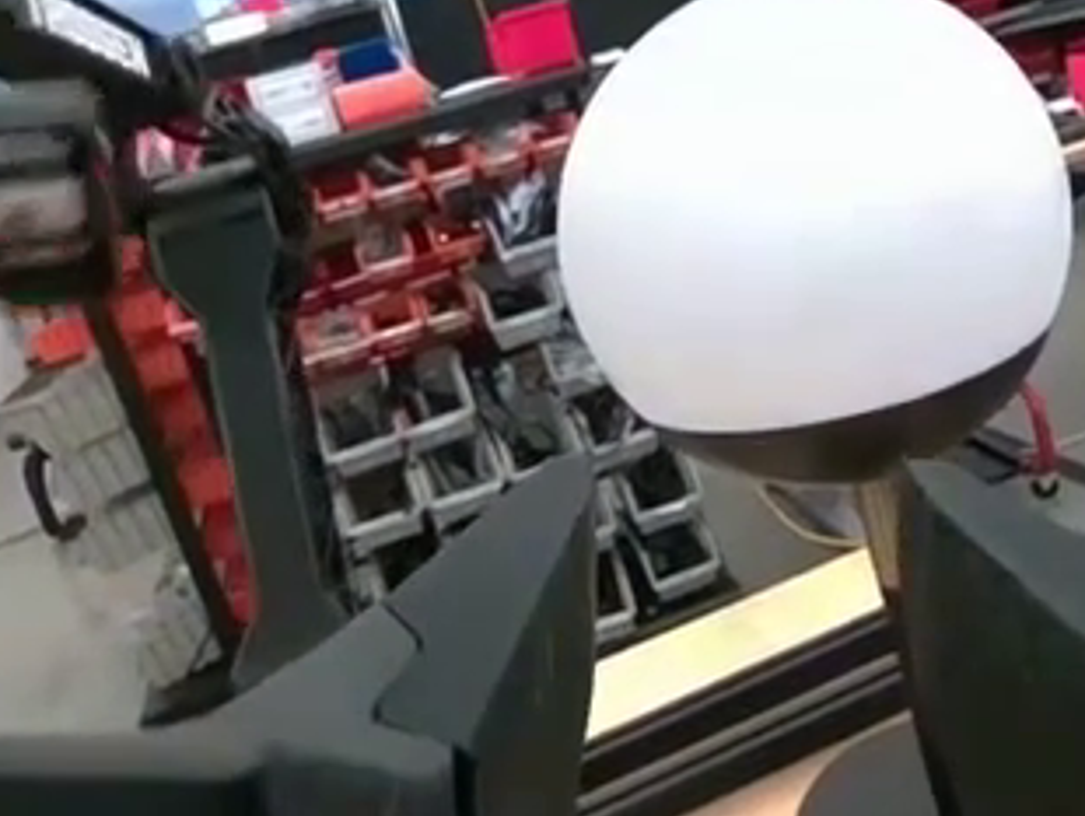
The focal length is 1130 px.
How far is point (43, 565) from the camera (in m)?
4.110
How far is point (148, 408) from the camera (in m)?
2.374
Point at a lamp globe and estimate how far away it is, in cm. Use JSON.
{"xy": [810, 201], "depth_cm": 37.7}
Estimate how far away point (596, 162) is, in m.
0.415
